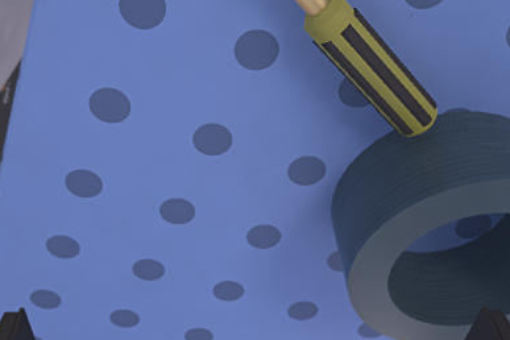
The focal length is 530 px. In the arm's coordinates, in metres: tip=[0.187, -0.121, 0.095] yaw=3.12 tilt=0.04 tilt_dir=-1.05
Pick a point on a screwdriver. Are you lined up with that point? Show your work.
Screwdriver: at (330, 20)
Going straight down, the gripper lands at: (237, 52)
Gap right in the image ≈ 0.034 m
Gap up in the image ≈ 0.023 m
Image right, in the arm's axes = (cos(yaw), sin(yaw)) = (cos(3.12), sin(3.12)) = (-1.000, 0.022)
Image up, in the arm's axes = (-sin(yaw), cos(yaw)) = (-0.022, -1.000)
Move = gap right × image right + gap up × image up = 0.034 × (-1.000, 0.022) + 0.023 × (-0.022, -1.000) = (-0.035, -0.022) m
Target = tip + move = (0.187, -0.121) + (-0.035, -0.022) = (0.152, -0.143) m
Length of the move = √((-0.035)² + (-0.022)²) = 0.041 m
Lined up (within 0.02 m)? 0.041 ≥ 0.02, so no
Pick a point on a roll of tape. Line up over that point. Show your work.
Roll of tape: at (482, 268)
Going straight down, the gripper lands at: (237, 52)
Gap right in the image ≈ 0.131 m
Gap up in the image ≈ -0.113 m
Image right, in the arm's axes = (cos(yaw), sin(yaw)) = (cos(3.12), sin(3.12)) = (-1.000, 0.022)
Image up, in the arm's axes = (-sin(yaw), cos(yaw)) = (-0.022, -1.000)
Move = gap right × image right + gap up × image up = 0.131 × (-1.000, 0.022) + (-0.113) × (-0.022, -1.000) = (-0.129, 0.116) m
Target = tip + move = (0.187, -0.121) + (-0.129, 0.116) = (0.058, -0.005) m
Length of the move = √((-0.129)² + 0.116²) = 0.173 m
Lined up already (within 0.02 m)? 0.173 ≥ 0.02, so no
